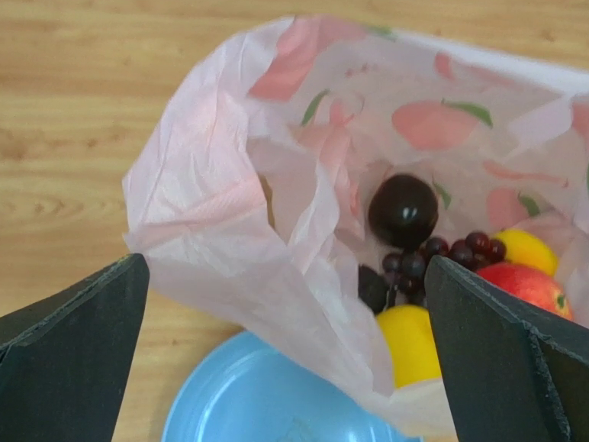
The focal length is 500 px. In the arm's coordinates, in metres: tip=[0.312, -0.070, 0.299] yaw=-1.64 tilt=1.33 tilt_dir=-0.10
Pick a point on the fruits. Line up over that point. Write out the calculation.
Fruits: pixel (413, 259)
Going straight down, the gripper lands at: (239, 380)
Gap right in the picture: about 0.146 m
Gap up in the picture: about 0.101 m
Picture right, in the arm's axes = (cos(yaw), sin(yaw)) = (cos(-1.64), sin(-1.64)) = (-0.069, -0.998)
Picture up, in the arm's axes = (-sin(yaw), cos(yaw)) = (0.998, -0.069)
Move = gap right * picture right + gap up * picture up = 0.146 * (-0.069, -0.998) + 0.101 * (0.998, -0.069) = (0.091, -0.153) m
New position = tip + move = (0.312, -0.070) + (0.091, -0.153) = (0.403, -0.223) m
Length of the move = sqrt(0.091^2 + (-0.153)^2) = 0.178 m
Lined up before the move (within 0.02 m)? 0.178 >= 0.02, so no
